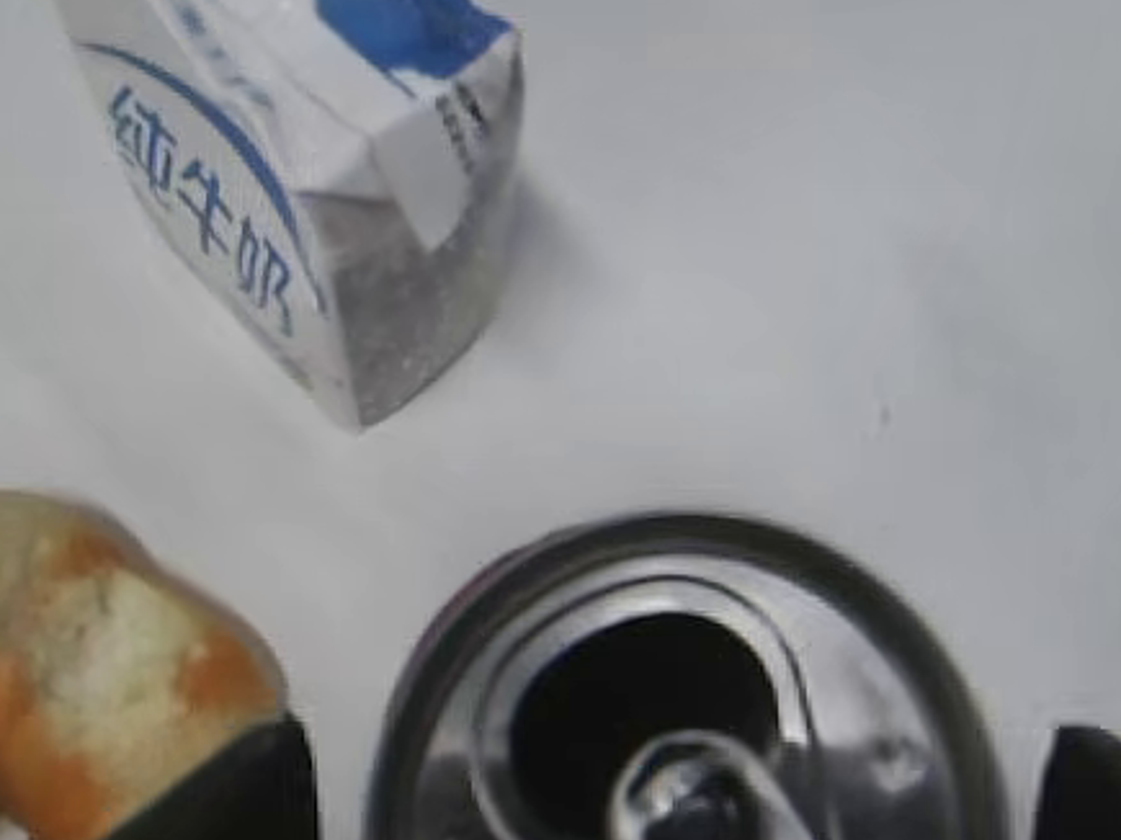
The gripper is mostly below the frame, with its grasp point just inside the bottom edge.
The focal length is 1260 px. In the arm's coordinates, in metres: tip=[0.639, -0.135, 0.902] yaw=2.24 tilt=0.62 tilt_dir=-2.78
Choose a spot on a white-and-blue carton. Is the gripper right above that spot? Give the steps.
White-and-blue carton: at (300, 150)
Spot straight below the gripper: (523, 801)
Gap right in the image: about -0.044 m
Gap up in the image: about 0.090 m
Image right, in the arm's axes = (cos(yaw), sin(yaw)) = (cos(2.24), sin(2.24)) = (-0.620, 0.784)
Image up, in the arm's axes = (-sin(yaw), cos(yaw)) = (-0.784, -0.620)
Move = gap right * image right + gap up * image up = -0.044 * (-0.620, 0.784) + 0.090 * (-0.784, -0.620) = (-0.043, -0.090) m
Goal = tip + move = (0.639, -0.135) + (-0.043, -0.090) = (0.596, -0.225) m
Length of the move = sqrt((-0.043)^2 + (-0.090)^2) = 0.100 m
Lined up (within 0.02 m)? 0.100 >= 0.02, so no
